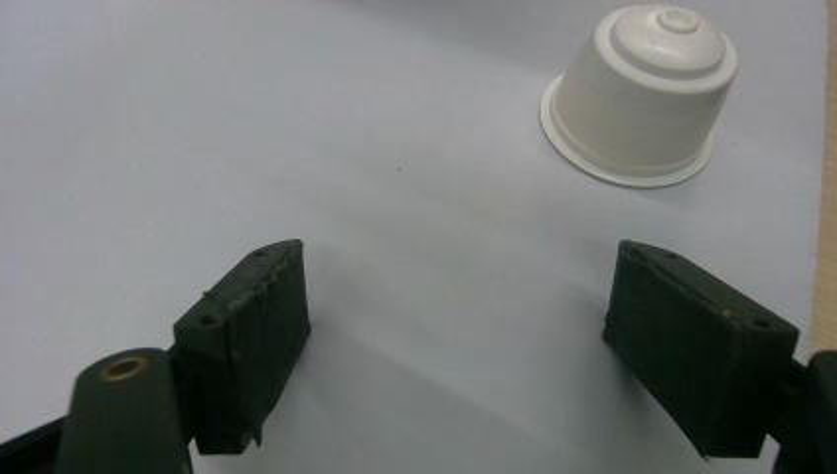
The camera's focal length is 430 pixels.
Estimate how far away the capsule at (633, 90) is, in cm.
11.4
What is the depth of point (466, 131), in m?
0.137
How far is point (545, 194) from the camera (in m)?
0.125
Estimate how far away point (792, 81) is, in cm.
14.9
